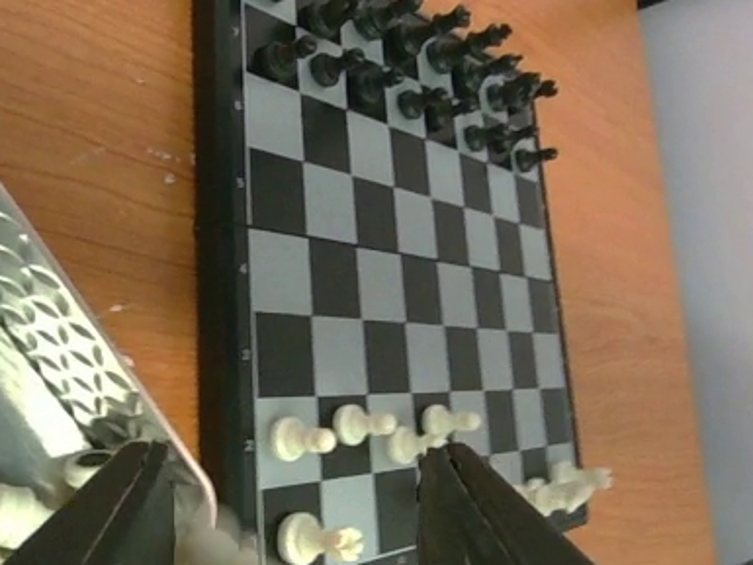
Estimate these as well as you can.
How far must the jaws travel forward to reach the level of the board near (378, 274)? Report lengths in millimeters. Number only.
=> 229
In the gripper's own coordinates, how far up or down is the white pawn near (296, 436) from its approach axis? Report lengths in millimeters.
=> 116 down
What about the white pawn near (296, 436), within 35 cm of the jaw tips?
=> yes
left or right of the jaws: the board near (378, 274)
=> right
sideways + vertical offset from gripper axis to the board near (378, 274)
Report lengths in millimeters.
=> 37 right; 97 down
